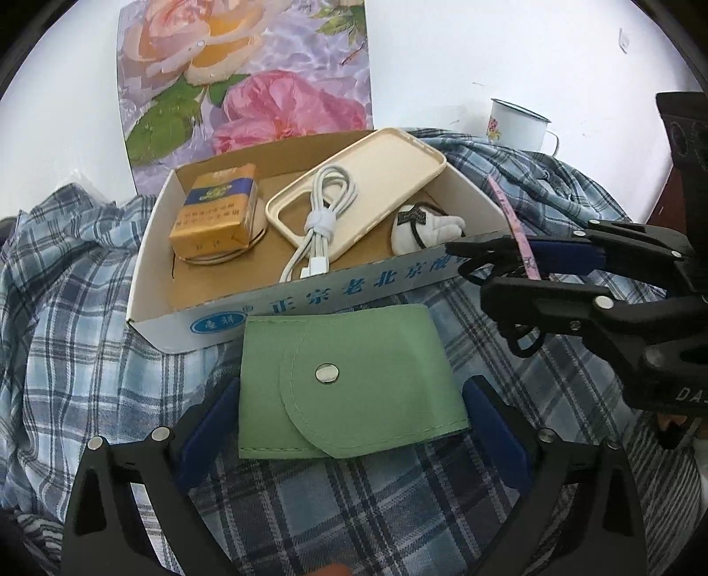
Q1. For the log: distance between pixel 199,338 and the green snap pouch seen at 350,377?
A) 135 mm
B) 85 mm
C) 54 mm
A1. B

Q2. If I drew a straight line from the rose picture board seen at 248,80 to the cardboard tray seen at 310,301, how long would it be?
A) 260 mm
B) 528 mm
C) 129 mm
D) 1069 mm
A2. A

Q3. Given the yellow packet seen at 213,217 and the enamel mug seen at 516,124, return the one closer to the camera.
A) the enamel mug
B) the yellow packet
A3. B

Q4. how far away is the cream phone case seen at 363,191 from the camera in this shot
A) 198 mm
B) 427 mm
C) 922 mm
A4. A

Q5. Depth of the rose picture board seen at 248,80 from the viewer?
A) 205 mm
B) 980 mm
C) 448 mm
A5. A

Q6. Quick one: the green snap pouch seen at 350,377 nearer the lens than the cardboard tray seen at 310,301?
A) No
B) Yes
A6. B

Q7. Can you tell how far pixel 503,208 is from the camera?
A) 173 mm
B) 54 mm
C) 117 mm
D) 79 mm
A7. C

